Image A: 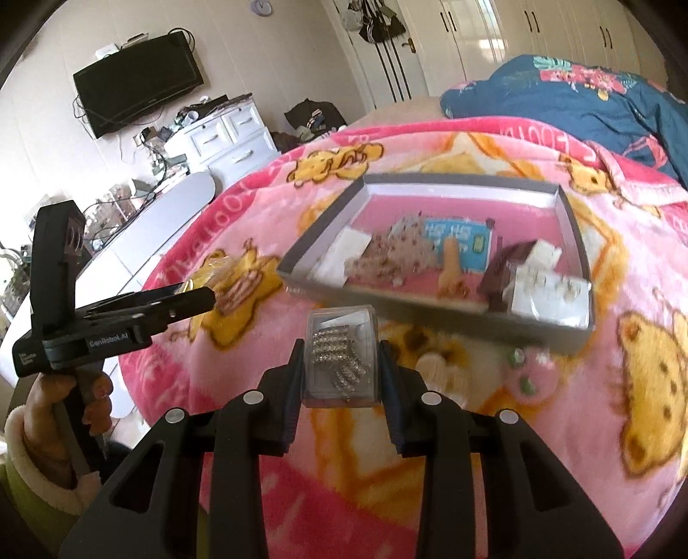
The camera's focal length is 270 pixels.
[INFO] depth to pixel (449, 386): 0.14 meters
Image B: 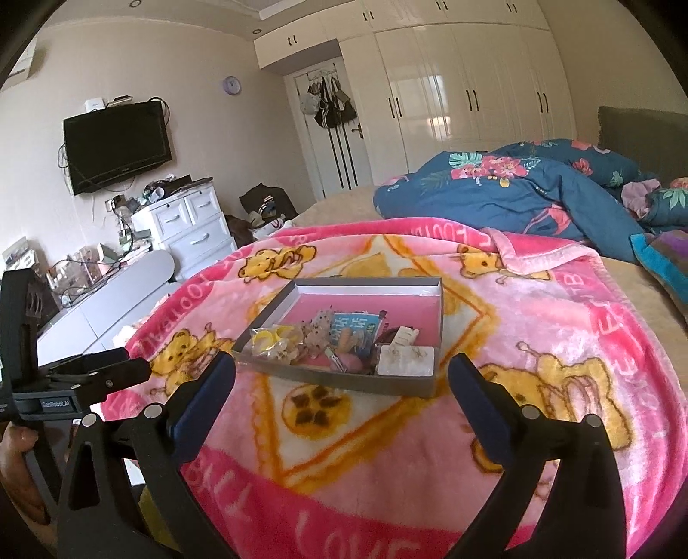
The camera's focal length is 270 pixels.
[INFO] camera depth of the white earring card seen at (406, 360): 0.29 meters
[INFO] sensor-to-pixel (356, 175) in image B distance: 3.21 meters
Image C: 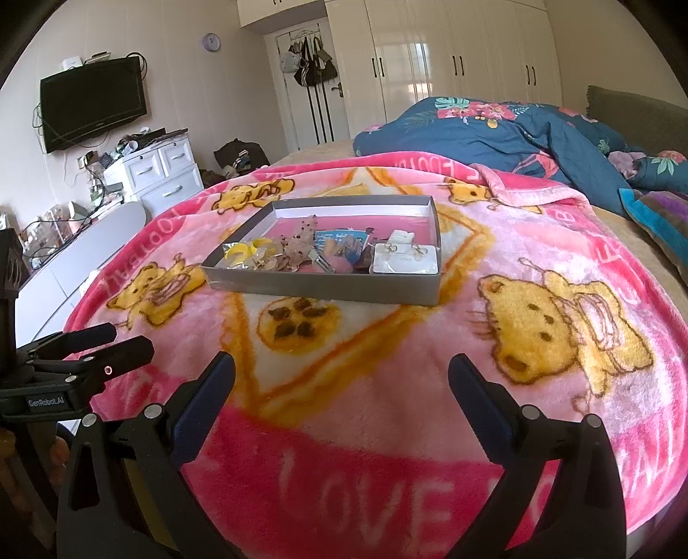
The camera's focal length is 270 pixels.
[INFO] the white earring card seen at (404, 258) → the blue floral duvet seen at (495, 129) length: 0.52 meters
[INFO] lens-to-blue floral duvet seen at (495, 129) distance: 0.48 meters
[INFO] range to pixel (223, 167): 2.00 meters
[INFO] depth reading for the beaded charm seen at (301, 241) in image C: 0.32 meters
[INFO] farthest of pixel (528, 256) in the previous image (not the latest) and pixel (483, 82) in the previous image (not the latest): pixel (483, 82) in the previous image (not the latest)
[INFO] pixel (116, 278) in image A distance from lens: 0.80 meters
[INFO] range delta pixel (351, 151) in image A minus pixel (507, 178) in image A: 0.28 meters
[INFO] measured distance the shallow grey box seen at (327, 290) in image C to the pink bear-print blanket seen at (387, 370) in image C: 0.12 meters
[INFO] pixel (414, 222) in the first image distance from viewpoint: 0.26 meters
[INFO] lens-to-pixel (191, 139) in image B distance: 1.60 meters
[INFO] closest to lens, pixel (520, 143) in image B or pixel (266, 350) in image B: pixel (266, 350) in image B
